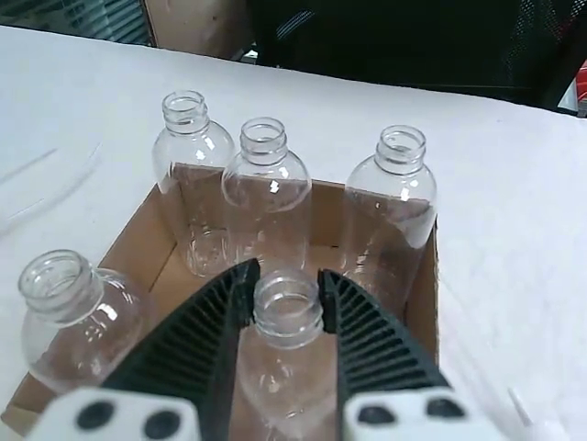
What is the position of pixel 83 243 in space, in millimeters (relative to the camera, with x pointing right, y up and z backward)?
(-142, -14, -270)

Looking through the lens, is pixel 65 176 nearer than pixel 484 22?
Yes

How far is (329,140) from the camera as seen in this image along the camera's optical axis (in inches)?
13.54

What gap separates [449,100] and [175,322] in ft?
1.149

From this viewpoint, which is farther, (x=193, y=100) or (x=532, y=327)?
(x=532, y=327)

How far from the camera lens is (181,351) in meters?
0.093

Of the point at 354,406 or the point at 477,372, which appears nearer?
the point at 354,406

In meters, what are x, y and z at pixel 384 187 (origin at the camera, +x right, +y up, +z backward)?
(0.034, 0.013, -0.169)

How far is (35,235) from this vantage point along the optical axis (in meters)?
0.274

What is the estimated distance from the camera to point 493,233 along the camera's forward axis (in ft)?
0.903

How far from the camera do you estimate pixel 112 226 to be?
280mm

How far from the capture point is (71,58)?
436 mm

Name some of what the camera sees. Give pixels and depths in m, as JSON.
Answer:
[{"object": "box", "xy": [138, 235], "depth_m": 0.219}]

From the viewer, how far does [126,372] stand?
86mm

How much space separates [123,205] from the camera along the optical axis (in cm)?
29.4

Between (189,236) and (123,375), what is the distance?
0.156m

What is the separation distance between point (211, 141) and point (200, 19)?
111.4 centimetres

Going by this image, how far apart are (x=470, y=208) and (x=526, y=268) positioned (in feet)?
0.182
